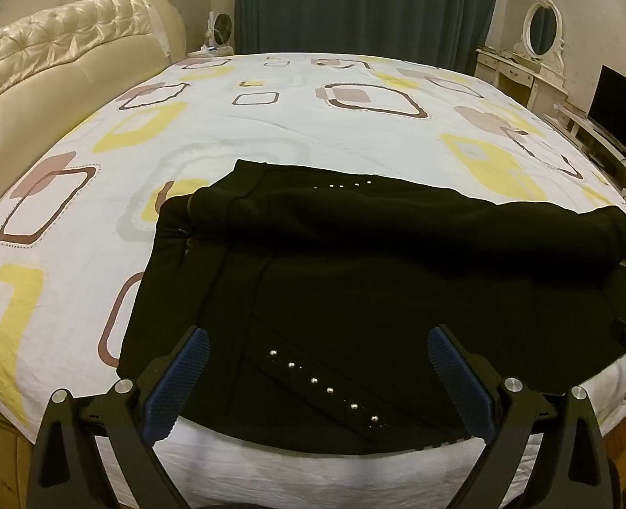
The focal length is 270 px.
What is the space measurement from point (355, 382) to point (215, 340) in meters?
0.102

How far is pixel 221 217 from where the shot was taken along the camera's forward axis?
231 mm

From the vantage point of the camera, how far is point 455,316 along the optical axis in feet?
0.629

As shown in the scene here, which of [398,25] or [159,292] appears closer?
[159,292]

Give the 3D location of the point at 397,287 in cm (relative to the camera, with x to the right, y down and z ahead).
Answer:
(6.7, 2.7, 20.8)

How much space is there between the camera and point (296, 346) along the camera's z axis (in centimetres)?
17.9

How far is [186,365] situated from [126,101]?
1006 millimetres

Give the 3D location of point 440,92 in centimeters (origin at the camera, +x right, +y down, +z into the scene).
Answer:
(43.1, -55.2, 72.7)

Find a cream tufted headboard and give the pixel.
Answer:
(51, 66)

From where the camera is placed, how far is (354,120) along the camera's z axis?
1.532 ft

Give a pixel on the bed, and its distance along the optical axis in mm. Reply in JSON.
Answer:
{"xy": [315, 116], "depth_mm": 478}

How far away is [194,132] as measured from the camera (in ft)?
1.434

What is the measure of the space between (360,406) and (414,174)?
304 millimetres

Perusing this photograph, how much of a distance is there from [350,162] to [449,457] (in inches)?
13.96

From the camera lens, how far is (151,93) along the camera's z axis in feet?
2.280

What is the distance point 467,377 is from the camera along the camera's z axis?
72 mm

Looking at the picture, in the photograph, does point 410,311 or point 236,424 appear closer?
point 236,424

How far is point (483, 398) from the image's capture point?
0.060m

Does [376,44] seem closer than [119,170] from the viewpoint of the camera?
No
